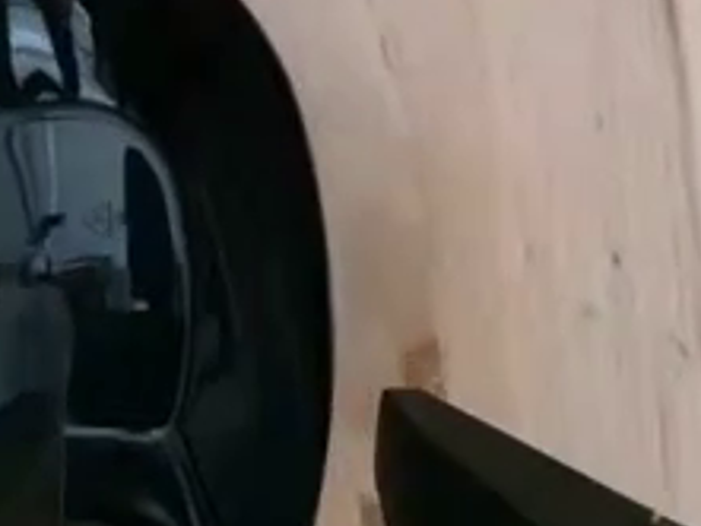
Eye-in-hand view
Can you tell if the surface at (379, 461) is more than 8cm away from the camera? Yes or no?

yes

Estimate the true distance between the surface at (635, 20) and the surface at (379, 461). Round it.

7cm

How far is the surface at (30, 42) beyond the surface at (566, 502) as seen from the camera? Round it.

4cm

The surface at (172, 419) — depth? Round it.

12cm

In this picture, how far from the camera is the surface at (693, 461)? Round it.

14cm

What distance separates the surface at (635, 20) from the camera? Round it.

14cm

